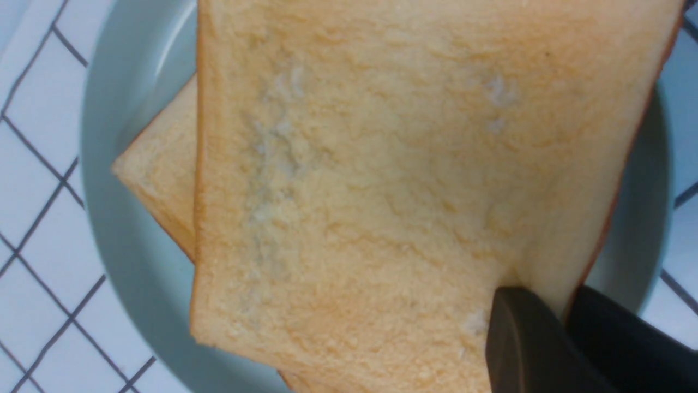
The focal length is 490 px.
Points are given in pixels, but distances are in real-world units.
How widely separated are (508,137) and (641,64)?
28mm

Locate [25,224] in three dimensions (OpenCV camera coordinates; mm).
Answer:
(-157, 10, 238)

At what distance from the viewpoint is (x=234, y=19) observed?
11.7cm

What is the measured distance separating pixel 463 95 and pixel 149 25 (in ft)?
0.44

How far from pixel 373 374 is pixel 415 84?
73 millimetres

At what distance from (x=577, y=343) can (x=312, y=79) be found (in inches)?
3.19

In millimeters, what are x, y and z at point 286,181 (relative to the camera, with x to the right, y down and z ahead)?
(-16, -5, 122)

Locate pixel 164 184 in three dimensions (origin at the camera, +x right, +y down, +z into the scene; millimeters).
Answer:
(-59, -6, 156)

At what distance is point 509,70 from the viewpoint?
10.5cm

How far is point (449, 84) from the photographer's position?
0.356 ft

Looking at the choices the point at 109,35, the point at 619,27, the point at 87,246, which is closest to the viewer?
the point at 619,27

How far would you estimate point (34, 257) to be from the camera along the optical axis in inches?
9.34

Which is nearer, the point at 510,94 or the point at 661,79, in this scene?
the point at 510,94

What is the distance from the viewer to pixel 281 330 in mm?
131

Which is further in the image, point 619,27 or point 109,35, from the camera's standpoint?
point 109,35

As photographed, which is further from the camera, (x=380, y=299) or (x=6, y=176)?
(x=6, y=176)

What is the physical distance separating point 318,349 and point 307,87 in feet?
0.22

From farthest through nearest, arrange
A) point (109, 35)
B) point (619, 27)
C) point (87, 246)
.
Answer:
point (87, 246) > point (109, 35) > point (619, 27)

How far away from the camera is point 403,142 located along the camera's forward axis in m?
0.11

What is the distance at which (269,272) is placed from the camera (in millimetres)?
129

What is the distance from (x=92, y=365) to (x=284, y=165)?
17.7 cm

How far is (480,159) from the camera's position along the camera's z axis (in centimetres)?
10.9

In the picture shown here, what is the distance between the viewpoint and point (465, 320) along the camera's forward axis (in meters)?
0.12
